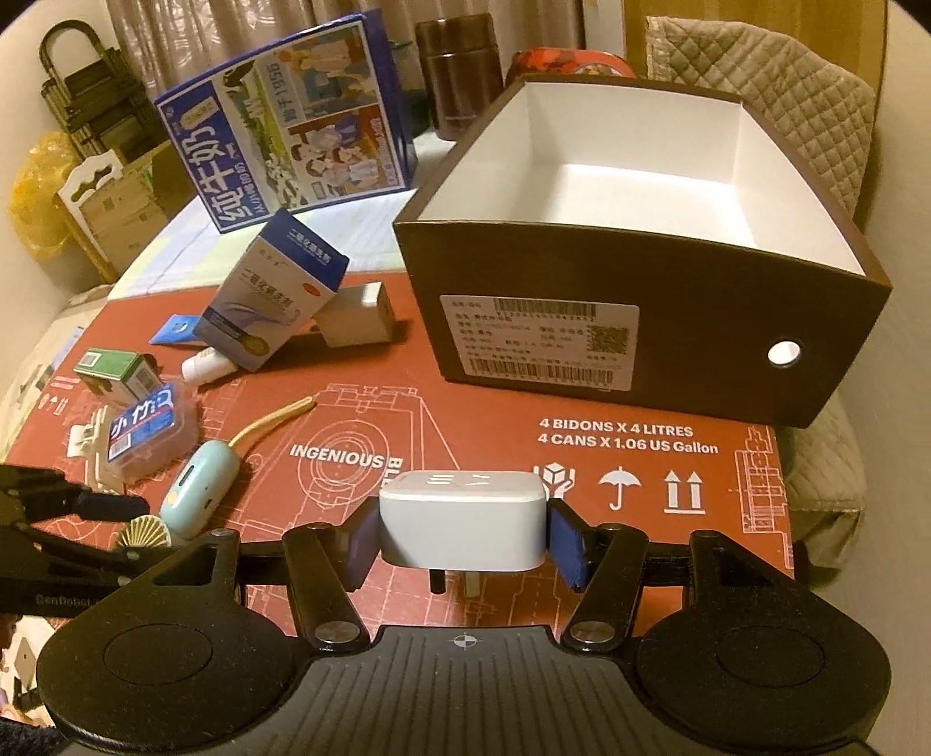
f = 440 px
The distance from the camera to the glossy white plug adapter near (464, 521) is 12 cm.
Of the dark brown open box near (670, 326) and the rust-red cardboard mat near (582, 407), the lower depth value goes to the dark brown open box.
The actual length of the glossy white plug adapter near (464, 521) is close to 5 cm.
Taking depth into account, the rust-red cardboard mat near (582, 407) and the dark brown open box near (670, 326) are 8 cm apart.
